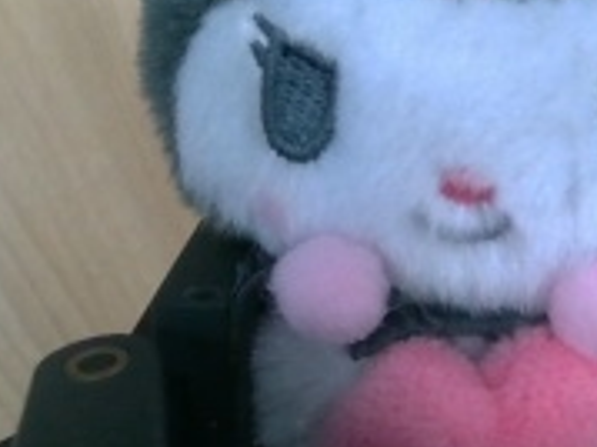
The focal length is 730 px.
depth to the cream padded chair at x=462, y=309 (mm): Cream padded chair not visible.
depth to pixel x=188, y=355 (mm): 77
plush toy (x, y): x=468, y=141
